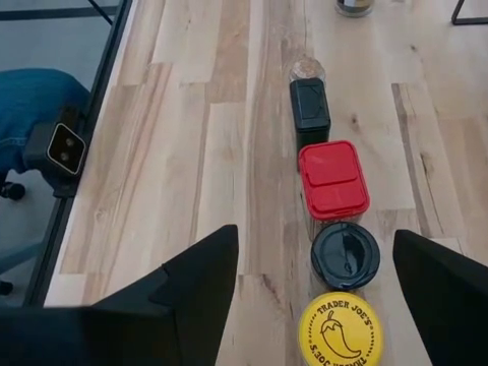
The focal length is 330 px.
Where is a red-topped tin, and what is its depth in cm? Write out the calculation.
Position in the image: (337, 194)
Endpoints: (304, 192), (364, 181)
Size in pixels = √((364 - 304)² + (192 - 181)²) = 61 px
True size ≈ 4.8 cm
Distance from the camera = focal length · true size / size in pixels = 330 · 4.8 / 61 = 26.0 cm
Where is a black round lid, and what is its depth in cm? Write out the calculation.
Position in the image: (345, 253)
Endpoints: (311, 256), (379, 256)
Size in pixels = 379 - 311 = 68 px
True size ≈ 4.3 cm
Distance from the camera = focal length · true size / size in pixels = 330 · 4.3 / 68 = 20.9 cm
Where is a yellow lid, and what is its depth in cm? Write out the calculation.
Position in the image: (341, 330)
Endpoints: (299, 328), (381, 328)
Size in pixels = 381 - 299 = 82 px
True size ≈ 4.7 cm
Distance from the camera = focal length · true size / size in pixels = 330 · 4.7 / 82 = 18.9 cm
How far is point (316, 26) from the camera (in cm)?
45.6
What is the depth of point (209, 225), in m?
0.336
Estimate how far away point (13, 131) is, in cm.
52.7
